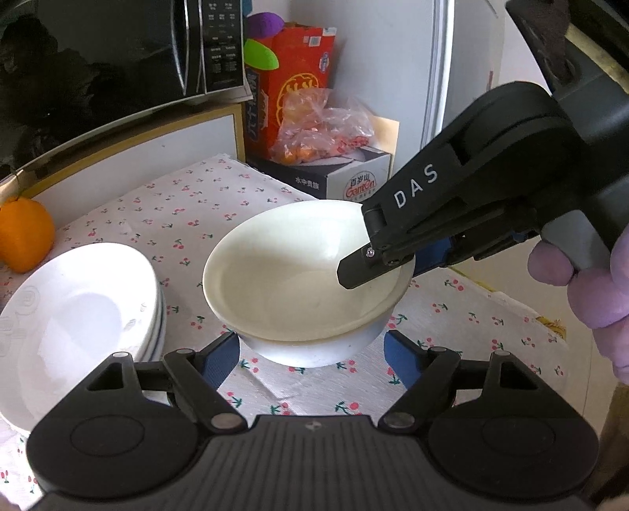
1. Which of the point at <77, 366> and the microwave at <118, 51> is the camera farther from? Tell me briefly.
The farther one is the microwave at <118, 51>.
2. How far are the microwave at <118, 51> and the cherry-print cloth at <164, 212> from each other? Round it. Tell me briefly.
They're about 24cm apart.
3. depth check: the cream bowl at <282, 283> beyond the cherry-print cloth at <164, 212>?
No.
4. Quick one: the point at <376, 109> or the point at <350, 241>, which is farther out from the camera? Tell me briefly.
Farther: the point at <376, 109>
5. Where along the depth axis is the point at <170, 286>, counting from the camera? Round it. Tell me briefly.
23cm.
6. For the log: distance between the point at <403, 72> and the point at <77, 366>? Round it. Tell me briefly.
roughly 79cm
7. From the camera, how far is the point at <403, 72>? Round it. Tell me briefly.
Roughly 57cm.
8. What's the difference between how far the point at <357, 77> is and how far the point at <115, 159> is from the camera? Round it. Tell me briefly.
The point at <357, 77> sits 31cm further back.
